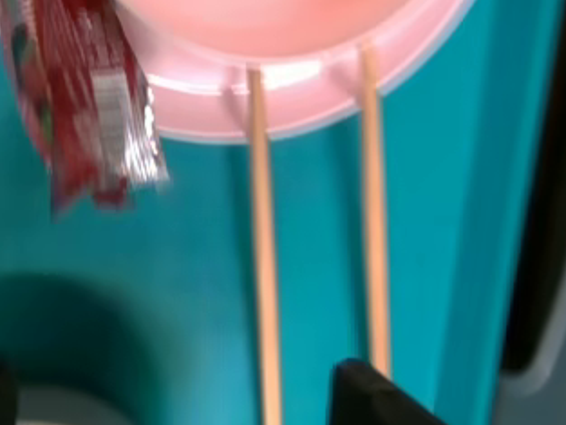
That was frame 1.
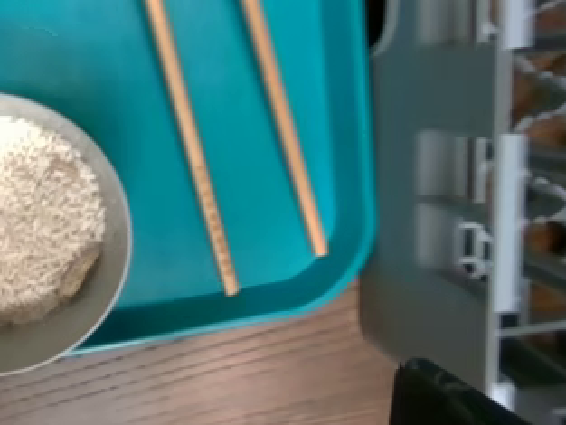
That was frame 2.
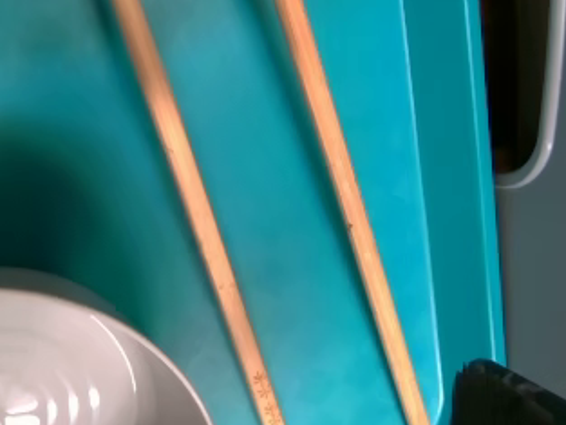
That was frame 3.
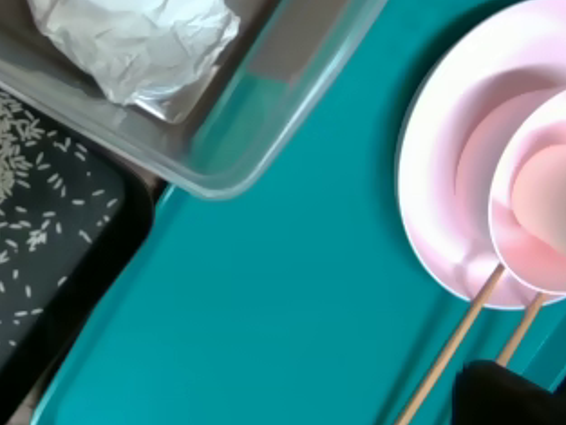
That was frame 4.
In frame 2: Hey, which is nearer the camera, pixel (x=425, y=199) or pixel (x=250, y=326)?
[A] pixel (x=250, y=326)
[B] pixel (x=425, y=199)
[B] pixel (x=425, y=199)
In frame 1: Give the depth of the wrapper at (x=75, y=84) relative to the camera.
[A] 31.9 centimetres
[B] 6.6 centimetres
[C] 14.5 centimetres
[C] 14.5 centimetres
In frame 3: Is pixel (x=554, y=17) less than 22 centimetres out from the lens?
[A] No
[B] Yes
[B] Yes
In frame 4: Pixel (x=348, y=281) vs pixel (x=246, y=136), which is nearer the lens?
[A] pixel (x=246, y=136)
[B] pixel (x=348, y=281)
[A] pixel (x=246, y=136)
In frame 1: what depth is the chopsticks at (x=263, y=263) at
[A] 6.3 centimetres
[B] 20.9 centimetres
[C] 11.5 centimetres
[B] 20.9 centimetres
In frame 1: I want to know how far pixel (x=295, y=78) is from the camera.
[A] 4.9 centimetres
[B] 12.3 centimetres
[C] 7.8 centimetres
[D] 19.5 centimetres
[D] 19.5 centimetres
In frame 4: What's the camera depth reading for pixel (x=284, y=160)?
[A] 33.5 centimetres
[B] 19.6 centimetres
[A] 33.5 centimetres
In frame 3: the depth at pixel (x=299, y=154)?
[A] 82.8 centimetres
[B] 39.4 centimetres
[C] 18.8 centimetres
[C] 18.8 centimetres
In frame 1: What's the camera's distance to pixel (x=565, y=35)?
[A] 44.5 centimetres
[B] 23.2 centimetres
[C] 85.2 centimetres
[B] 23.2 centimetres
